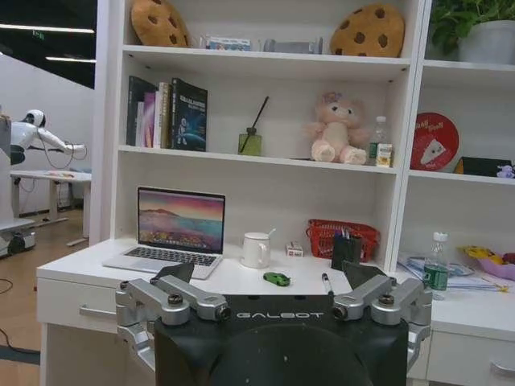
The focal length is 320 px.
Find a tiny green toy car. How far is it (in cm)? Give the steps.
Position in the image: (279, 279)
Opposite edges: (265, 273), (289, 284)
Size in pixels = sqrt((289 - 265)^2 + (284 - 273)^2) = 26 px
Physical size: about 7.4 cm
Depth = focal length * physical size / size in pixels = 320 * 7.4 / 26 = 91.1 cm
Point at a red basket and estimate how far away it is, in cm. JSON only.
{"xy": [320, 231], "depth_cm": 111.8}
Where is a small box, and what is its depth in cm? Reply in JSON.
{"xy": [294, 249], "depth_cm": 114.7}
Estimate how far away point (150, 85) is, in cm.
123.8
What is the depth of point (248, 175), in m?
1.31
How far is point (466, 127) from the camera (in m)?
1.19
